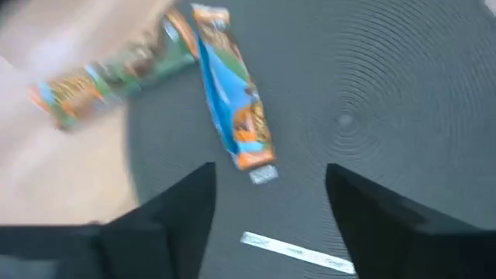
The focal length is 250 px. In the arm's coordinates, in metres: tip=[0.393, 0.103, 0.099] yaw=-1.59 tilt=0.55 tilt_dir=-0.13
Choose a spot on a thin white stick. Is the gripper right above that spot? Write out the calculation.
Thin white stick: at (298, 252)
Going straight down, the gripper lands at: (252, 182)
Offset right in the image ≈ 0.038 m
Offset up in the image ≈ -0.057 m
Image right, in the arm's axes = (cos(yaw), sin(yaw)) = (cos(-1.59), sin(-1.59)) = (-0.019, -1.000)
Image up, in the arm's axes = (-sin(yaw), cos(yaw)) = (1.000, -0.019)
Move = offset right × image right + offset up × image up = 0.038 × (-0.019, -1.000) + (-0.057) × (1.000, -0.019) = (-0.058, -0.037) m
New position = tip + move = (0.393, 0.103) + (-0.058, -0.037) = (0.335, 0.066) m
Distance to move = √((-0.058)² + (-0.037)²) = 0.069 m
Lined up (within 0.02 m)? 0.069 ≥ 0.02, so no
